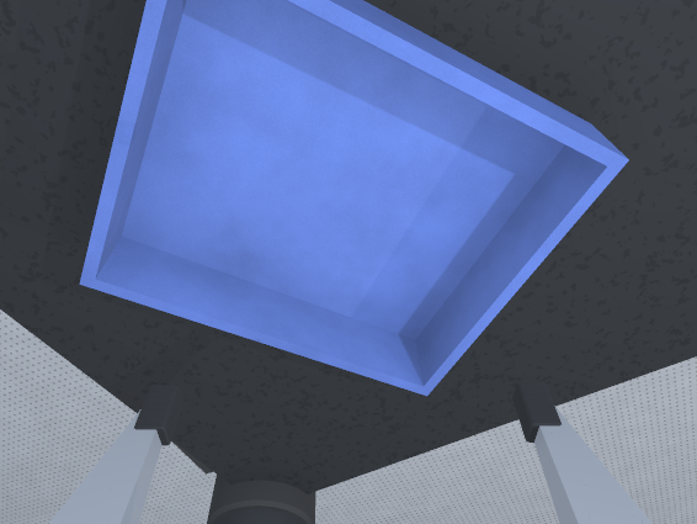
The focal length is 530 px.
greater camera distance (the point at <485, 51>, the point at <443, 407>): point at <443, 407>
the point at <143, 48> observed depth (meters): 0.192
the point at <340, 123>-the point at <83, 458> closer to camera: point at <340, 123>
